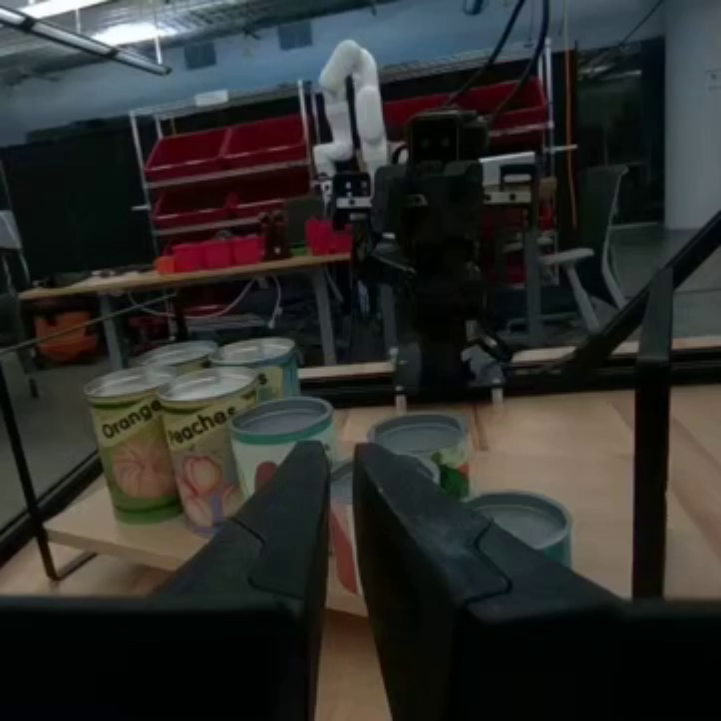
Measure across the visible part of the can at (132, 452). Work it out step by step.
Physical size ~ 11.2 cm
Edge pixels: (129, 370), (136, 522)
Size in the image = sqrt((136 - 129)**2 + (522 - 370)**2) = 152 px
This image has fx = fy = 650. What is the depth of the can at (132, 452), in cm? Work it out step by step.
Distance from the camera = focal length * physical size / size in the image = 650 * 11.2 / 152 = 47.9 cm
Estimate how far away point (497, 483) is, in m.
0.553
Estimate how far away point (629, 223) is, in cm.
476.0
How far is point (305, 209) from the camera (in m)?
3.376
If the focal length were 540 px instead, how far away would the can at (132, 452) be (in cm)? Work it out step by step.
Distance from the camera = focal length * physical size / size in the image = 540 * 11.2 / 152 = 39.8 cm
